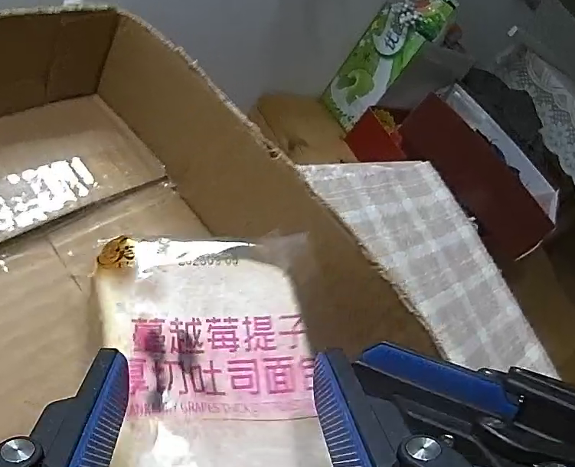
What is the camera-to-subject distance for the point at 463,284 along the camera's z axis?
1.076ft

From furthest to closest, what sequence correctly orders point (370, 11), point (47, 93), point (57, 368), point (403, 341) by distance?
point (370, 11) > point (47, 93) > point (403, 341) > point (57, 368)

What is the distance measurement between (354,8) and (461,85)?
25.9cm

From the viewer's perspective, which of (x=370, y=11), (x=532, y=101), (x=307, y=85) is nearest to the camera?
(x=370, y=11)

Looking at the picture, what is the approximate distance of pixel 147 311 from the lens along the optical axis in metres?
0.15

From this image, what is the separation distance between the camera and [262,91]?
0.79 m

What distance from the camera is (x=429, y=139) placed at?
2.404ft

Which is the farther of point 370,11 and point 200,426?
point 370,11

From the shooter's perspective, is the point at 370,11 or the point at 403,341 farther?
the point at 370,11

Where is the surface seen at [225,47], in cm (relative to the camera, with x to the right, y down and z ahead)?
(-8.8, -28.1, 66.7)

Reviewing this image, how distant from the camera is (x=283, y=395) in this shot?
154mm

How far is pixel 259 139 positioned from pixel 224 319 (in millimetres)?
84

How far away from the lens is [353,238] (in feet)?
0.63

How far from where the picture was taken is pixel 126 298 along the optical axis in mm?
150

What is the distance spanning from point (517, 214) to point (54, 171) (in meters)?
0.69

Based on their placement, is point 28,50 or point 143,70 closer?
point 28,50

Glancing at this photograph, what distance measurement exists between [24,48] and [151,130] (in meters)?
0.08

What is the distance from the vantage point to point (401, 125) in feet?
2.62

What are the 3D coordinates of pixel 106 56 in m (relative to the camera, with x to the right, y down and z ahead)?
(-0.097, -0.099, 0.233)

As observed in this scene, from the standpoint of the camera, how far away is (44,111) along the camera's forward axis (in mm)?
223

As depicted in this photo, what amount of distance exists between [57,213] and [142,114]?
0.245ft

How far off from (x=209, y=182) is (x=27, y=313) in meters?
0.10

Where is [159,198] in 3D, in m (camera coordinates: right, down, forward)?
(-0.064, -0.018, 0.230)
